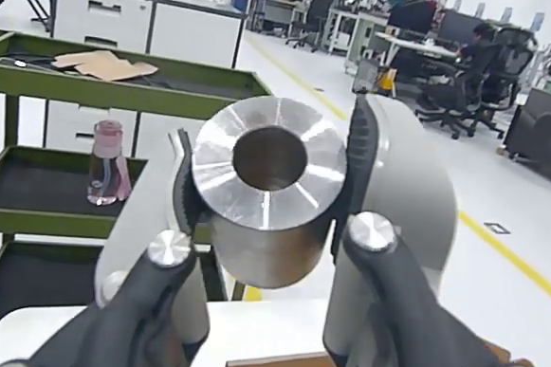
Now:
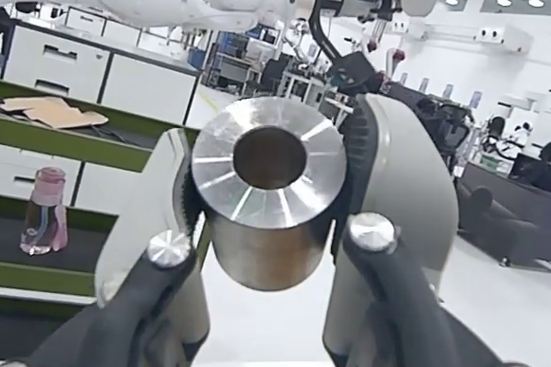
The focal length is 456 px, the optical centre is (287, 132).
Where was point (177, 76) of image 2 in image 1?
[222, 20]
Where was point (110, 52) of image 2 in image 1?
[153, 2]
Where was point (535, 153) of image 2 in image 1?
out of view
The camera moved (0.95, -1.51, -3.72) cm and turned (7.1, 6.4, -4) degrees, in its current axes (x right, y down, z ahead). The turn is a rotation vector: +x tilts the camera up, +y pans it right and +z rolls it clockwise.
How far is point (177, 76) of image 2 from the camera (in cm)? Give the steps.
Same point in image 1: (222, 20)
Lens distortion: small
Corrected for the turn = (222, 20) rotated by (-7.1, -6.4, 4) degrees = (177, 71)
Disparity in y = 71 - 76 = -5 px, too small to triangulate
Estimated depth ~ 187.2 cm
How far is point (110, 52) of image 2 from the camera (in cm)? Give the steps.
Same point in image 1: (153, 2)
Lens distortion: small
Corrected for the turn = (153, 2) rotated by (-7.1, -6.4, 4) degrees = (108, 47)
Disparity in y = 47 - 52 = -5 px, too small to triangulate
Estimated depth ~ 178.7 cm
